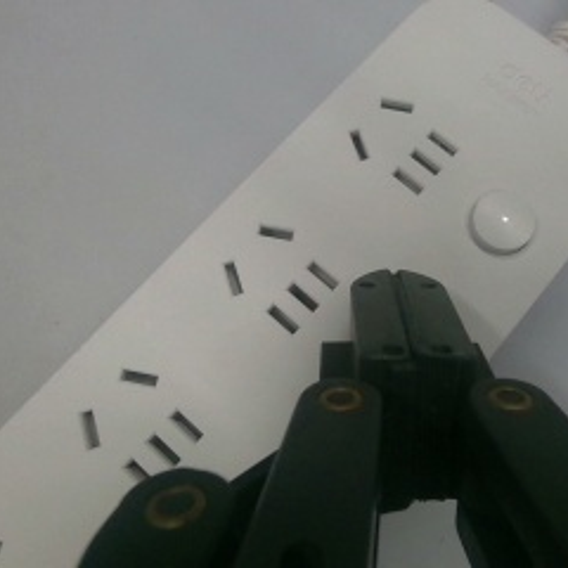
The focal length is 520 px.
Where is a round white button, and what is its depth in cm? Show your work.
Location: (502, 223)
Endpoints: (477, 201), (522, 246)
Span in the image = sqrt((522 - 477)**2 + (246 - 201)**2) = 64 px
Real span ~ 1.4 cm
Distance from the camera = focal length * real span / span in the image = 520 * 1.4 / 64 = 11.4 cm
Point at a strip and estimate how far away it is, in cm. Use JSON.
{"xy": [226, 320], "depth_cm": 11.0}
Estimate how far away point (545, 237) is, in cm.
11.5
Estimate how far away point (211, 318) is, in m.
0.110
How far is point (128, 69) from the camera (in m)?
0.159
